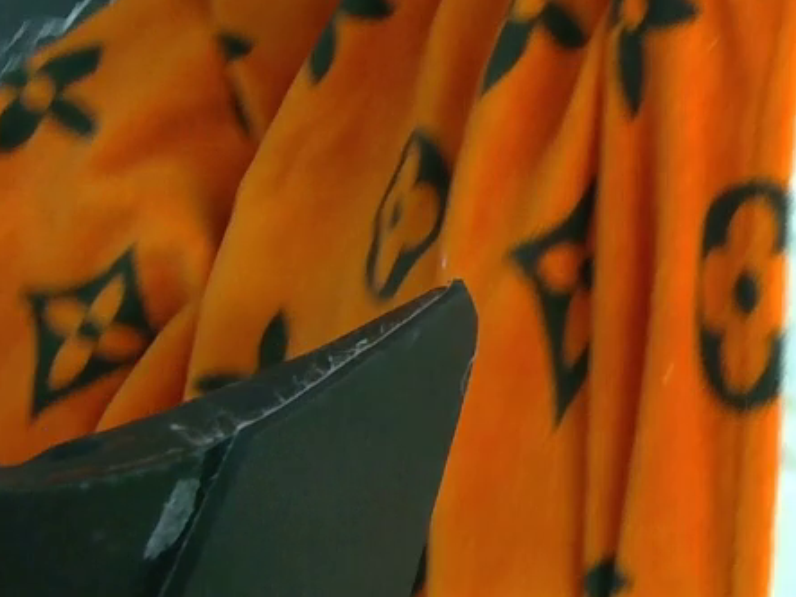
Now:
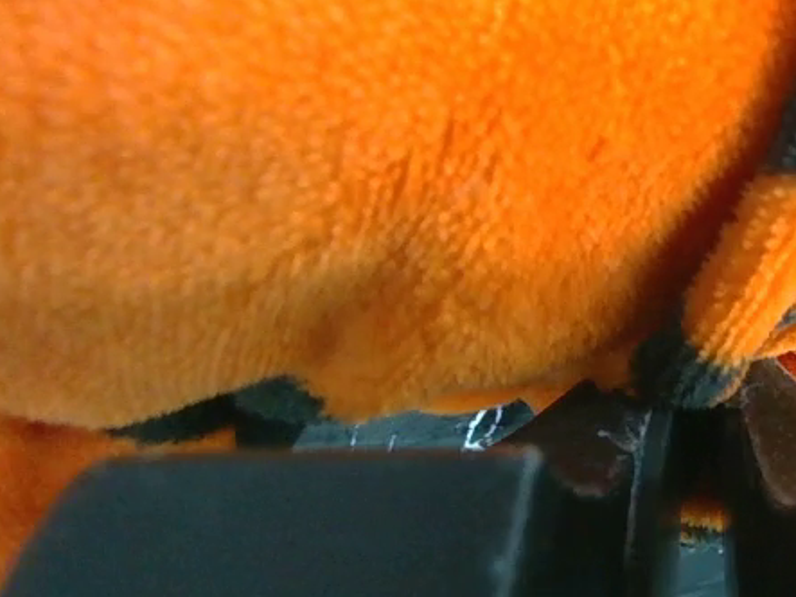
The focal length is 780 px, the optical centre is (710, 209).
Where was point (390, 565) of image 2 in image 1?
on the gripper
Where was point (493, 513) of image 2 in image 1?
on the gripper
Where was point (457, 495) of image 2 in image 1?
on the gripper
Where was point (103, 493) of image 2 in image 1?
on the gripper
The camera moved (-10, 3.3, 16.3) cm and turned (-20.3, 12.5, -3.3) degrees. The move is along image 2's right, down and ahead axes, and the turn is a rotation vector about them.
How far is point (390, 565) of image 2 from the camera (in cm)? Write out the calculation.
Match in image 1: it moves with the camera, so can't triangulate
Estimated depth ≈ 3.0 cm
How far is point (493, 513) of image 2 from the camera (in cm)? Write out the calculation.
Match in image 1: it moves with the camera, so can't triangulate
Estimated depth ≈ 3.6 cm
